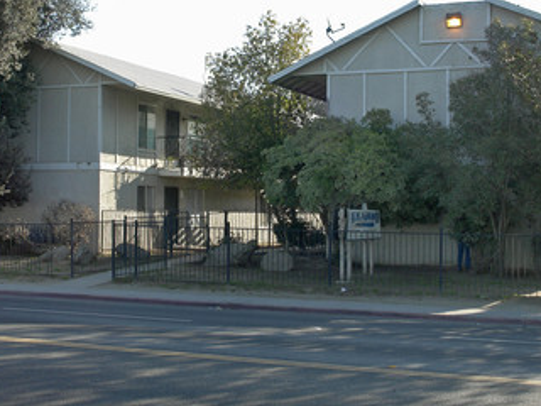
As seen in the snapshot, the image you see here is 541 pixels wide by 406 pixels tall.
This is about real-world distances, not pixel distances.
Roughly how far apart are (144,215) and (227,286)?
42.2 feet

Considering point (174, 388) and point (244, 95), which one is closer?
point (174, 388)

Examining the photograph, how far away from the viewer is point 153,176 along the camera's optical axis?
35.9m

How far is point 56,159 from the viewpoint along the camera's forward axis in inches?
1300

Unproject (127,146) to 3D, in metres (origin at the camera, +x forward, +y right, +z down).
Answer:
(34.06, -5.58, -2.22)

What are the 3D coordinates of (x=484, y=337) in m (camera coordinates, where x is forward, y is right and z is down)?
(14.36, 3.49, 2.18)

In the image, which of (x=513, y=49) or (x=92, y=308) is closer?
(x=92, y=308)

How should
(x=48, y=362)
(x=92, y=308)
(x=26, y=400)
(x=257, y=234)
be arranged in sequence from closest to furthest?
(x=26, y=400) < (x=48, y=362) < (x=92, y=308) < (x=257, y=234)

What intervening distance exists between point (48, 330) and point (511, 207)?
1367 centimetres

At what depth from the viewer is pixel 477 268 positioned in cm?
2474

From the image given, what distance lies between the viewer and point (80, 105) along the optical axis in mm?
32698

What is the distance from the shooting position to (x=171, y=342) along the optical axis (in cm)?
1247

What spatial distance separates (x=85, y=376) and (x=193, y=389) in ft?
4.57

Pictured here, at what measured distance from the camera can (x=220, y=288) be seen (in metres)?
22.2

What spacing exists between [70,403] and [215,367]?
7.57 feet

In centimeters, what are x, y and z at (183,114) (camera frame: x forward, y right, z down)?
(3846, -385, -393)

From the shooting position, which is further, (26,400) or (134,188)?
(134,188)

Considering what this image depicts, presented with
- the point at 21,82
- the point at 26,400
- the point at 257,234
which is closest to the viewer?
the point at 26,400

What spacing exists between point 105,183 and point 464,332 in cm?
2020

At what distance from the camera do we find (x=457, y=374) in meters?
10.2

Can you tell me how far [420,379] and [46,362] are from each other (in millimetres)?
4377

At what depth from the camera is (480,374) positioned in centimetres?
1025

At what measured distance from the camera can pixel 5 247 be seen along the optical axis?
93.5 feet
